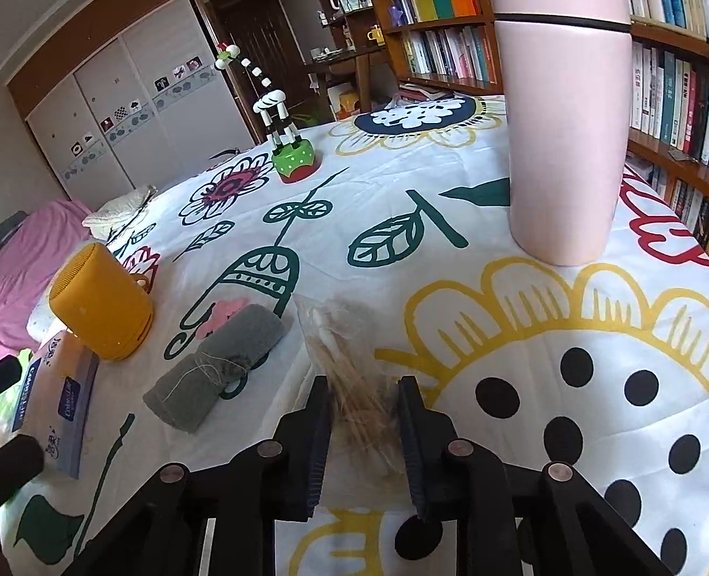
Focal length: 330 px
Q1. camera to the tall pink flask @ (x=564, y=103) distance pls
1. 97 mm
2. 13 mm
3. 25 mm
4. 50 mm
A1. 1

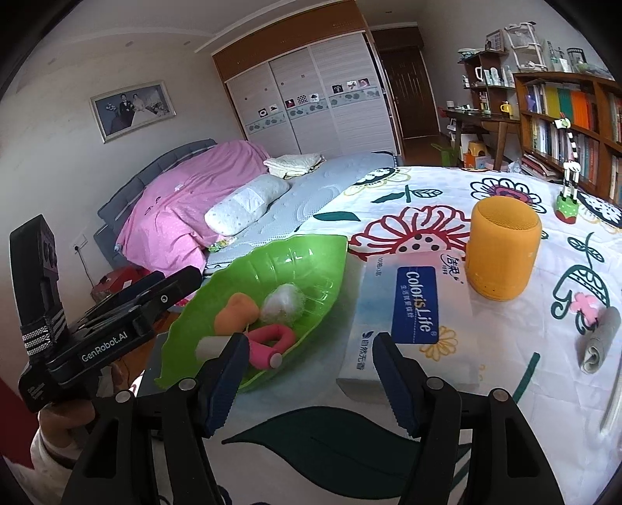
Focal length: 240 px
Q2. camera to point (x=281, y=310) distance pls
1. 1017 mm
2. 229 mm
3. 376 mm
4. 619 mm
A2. 2

